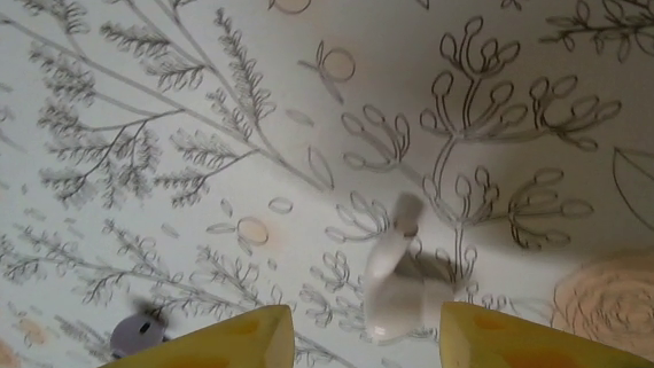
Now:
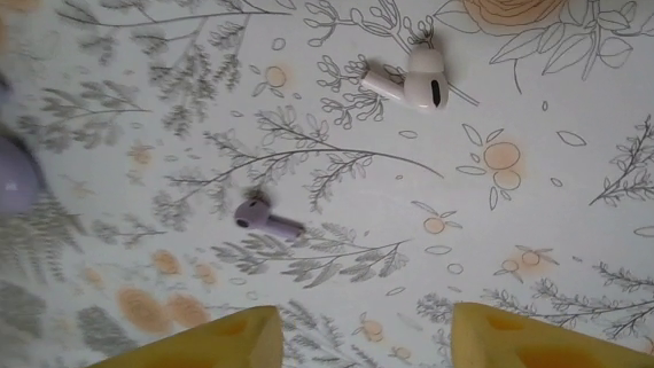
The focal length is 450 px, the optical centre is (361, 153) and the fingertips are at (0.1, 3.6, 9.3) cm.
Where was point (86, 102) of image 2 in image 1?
out of view
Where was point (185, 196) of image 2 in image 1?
[38, 257]
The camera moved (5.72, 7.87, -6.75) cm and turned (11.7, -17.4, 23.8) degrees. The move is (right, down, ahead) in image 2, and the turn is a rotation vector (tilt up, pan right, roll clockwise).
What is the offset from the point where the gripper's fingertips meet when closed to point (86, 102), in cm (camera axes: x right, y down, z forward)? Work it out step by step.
In image 1: out of view, so can't triangulate
Depth by eye ~ 22.6 cm
Right of the camera ~ -14.0 cm
Down from the camera ~ -2.6 cm
Offset = (right, down, depth) - fingertips = (-14.0, -2.6, 22.6) - (0.1, 3.6, 9.3) = (-14.1, -6.2, 13.3) cm
Is that point where the fingertips would close? no
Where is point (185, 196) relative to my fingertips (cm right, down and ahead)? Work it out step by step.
In image 1: (38, 257)
Lens distortion: small
Without the rotation = (38, 257) rotated by (-11.7, 17.4, -23.8) degrees = (271, 428)
Shift in y = 428 - 196 = 232 px
Pixels from centre = 428 - 153 = 275 px
Depth = (focal length * move down - pixels from centre * move ahead) / shift = (450 * 7.87 - 275 * (-6.75)) / 232 = (3541.5 - (-1856.25)) / 232 = 5397.75 / 232 = 23.3 cm
Right of the camera = (x - centre x) * depth / focal length = (185 - 361) * 23.3 / 450 = -9.1 cm
Down from the camera = (y - centre y) * depth / focal length = (196 - 153) * 23.3 / 450 = 2.2 cm
Offset = (right, down, depth) - fingertips = (-9.1, 2.2, 23.3) - (0.1, 3.6, 9.3) = (-9.2, -1.4, 14.0) cm
Is that point where the fingertips would close? no
